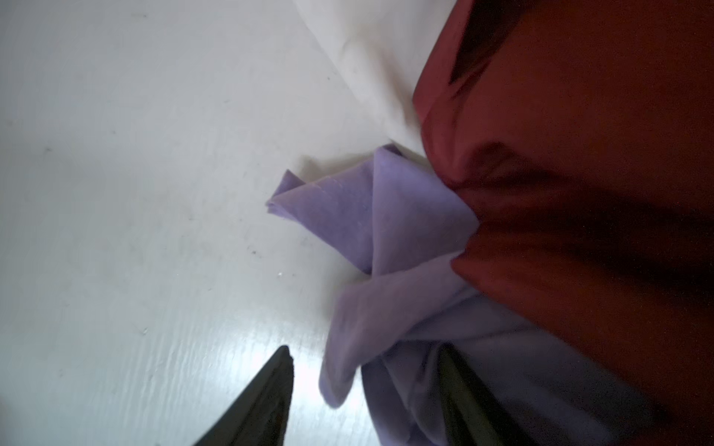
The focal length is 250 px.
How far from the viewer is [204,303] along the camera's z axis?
12.1cm

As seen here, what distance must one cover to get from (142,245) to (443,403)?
150 mm

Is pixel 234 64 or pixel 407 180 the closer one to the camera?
pixel 407 180

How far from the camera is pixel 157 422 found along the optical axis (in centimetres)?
12.1

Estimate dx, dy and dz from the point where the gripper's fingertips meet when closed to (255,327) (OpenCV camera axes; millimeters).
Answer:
(-50, -2, 24)

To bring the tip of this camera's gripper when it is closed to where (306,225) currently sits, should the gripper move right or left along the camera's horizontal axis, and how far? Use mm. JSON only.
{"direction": "left", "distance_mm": 23}

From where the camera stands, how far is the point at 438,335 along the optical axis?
8.4cm

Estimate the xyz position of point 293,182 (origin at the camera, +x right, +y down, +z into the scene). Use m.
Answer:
(-0.032, -0.015, 0.116)

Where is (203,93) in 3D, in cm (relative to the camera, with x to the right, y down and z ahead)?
(-7.9, -5.7, 12.4)

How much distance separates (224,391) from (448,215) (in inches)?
5.03

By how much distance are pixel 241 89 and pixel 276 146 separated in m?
0.032

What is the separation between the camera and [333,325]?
103 mm

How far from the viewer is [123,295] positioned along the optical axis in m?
0.124

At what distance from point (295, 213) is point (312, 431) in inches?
3.73

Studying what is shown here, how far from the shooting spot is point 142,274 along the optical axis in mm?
123

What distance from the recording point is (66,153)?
0.128m

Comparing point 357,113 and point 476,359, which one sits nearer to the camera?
point 476,359

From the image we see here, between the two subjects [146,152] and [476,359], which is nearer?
[476,359]

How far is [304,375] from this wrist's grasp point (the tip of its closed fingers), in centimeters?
3.9

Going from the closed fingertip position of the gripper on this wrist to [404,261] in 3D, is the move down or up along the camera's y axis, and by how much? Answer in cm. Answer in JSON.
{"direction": "up", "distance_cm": 3.4}

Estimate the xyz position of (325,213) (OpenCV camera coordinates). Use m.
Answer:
(-0.016, -0.002, 0.109)

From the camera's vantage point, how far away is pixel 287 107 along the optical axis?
119 millimetres

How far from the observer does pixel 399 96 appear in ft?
0.335

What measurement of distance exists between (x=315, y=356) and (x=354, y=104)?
0.364 ft
